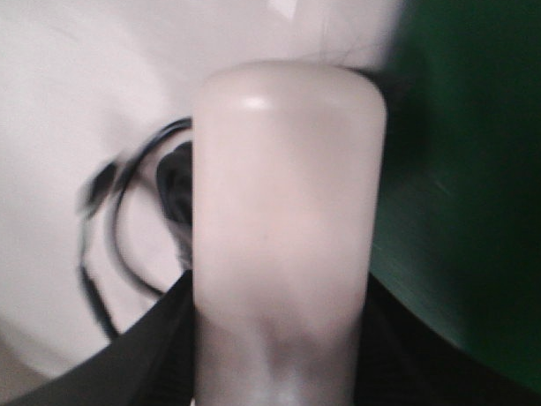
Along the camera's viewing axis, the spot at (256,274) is 0.095m out.
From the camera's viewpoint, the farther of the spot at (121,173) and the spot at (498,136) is the spot at (121,173).
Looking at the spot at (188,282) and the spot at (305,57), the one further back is the spot at (305,57).
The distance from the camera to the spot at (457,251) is 0.171m.
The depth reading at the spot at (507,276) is 0.169m.
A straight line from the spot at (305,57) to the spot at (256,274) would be 0.097m long.
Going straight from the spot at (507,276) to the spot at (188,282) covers 0.125m.
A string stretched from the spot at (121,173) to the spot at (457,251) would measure 0.159m.
